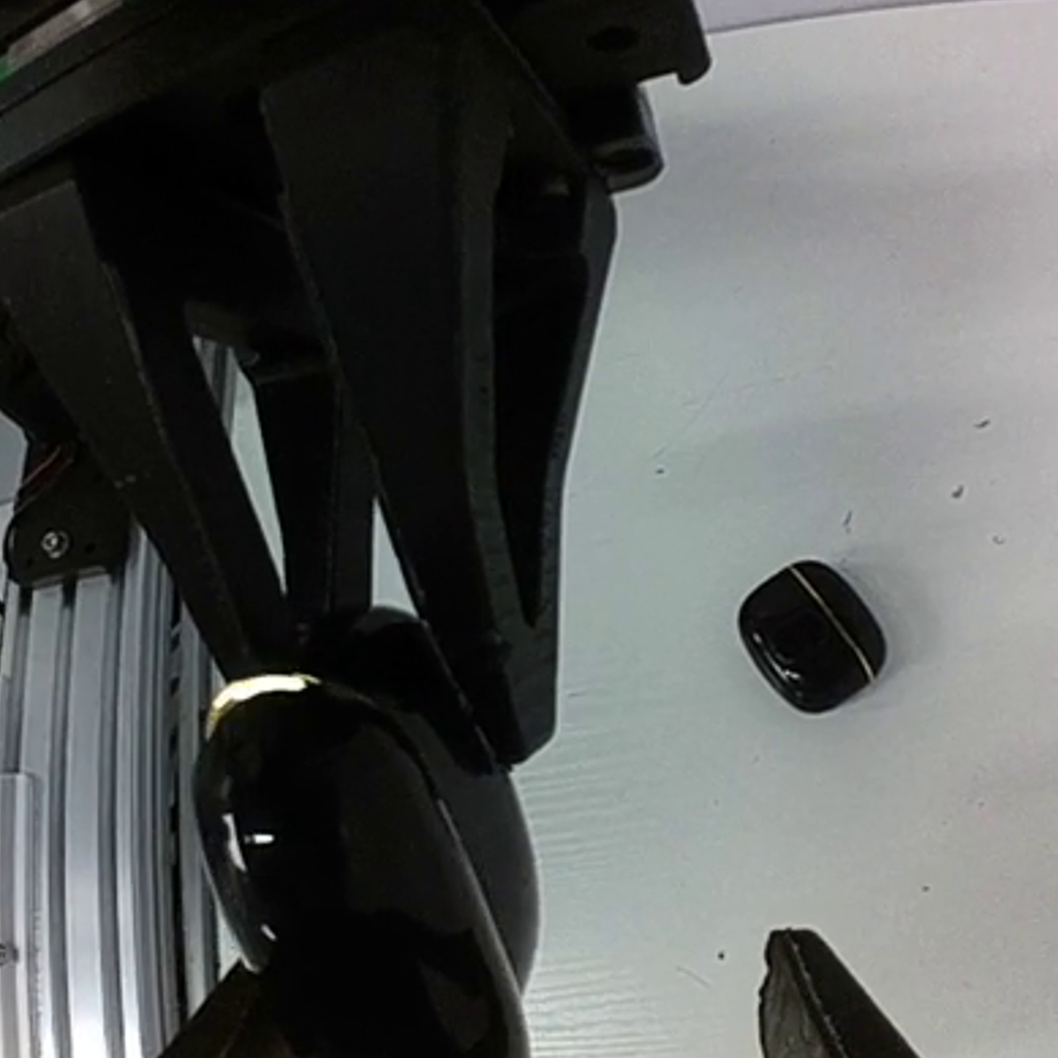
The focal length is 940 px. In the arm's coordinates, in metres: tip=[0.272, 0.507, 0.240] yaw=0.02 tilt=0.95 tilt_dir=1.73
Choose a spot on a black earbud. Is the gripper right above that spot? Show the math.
Black earbud: at (357, 806)
Where the gripper would land: (535, 992)
Offset right in the picture ≈ -0.010 m
Offset up in the picture ≈ 0.017 m
Picture right, in the arm's axes = (cos(yaw), sin(yaw)) = (cos(0.02), sin(0.02)) = (1.000, 0.020)
Picture up, in the arm's axes = (-sin(yaw), cos(yaw)) = (-0.020, 1.000)
Move = offset right * picture right + offset up * picture up = -0.010 * (1.000, 0.020) + 0.017 * (-0.020, 1.000) = (-0.010, 0.017) m
New position = tip + move = (0.272, 0.507) + (-0.010, 0.017) = (0.262, 0.524) m
Length of the move = sqrt((-0.010)^2 + 0.017^2) = 0.01972 m
Lined up (within 0.02 m)? 0.01972 < 0.02, so yes
